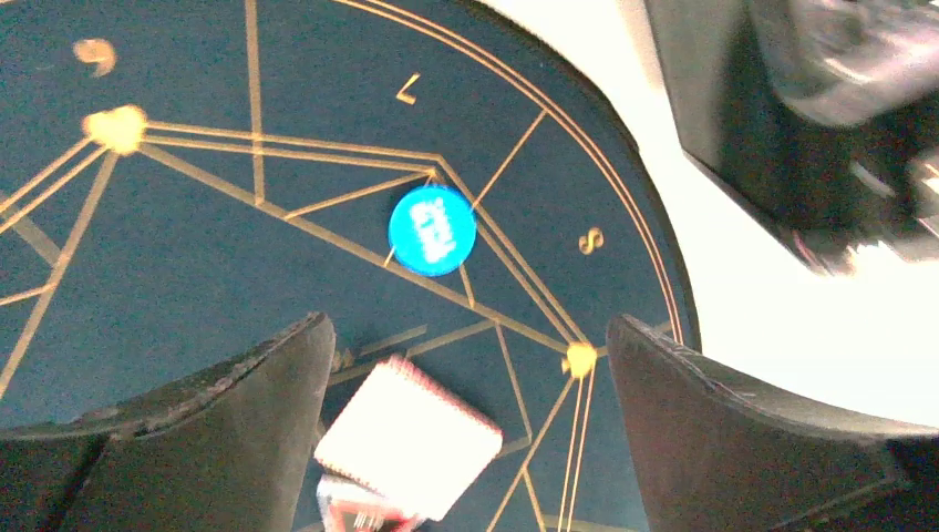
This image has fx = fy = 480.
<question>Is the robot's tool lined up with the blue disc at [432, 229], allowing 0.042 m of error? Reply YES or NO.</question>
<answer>NO</answer>
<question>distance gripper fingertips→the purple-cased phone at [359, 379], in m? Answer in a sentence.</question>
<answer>I can't see the purple-cased phone here.</answer>
